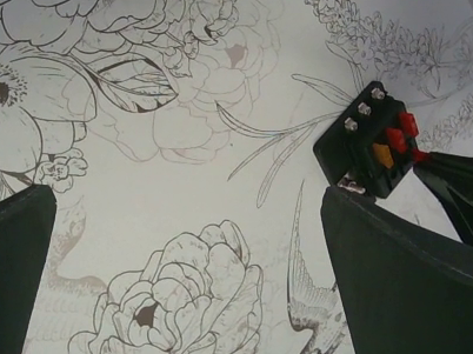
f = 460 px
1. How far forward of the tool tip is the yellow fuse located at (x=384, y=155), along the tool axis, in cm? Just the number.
10.4
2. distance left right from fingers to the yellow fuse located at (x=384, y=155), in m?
right by 0.133
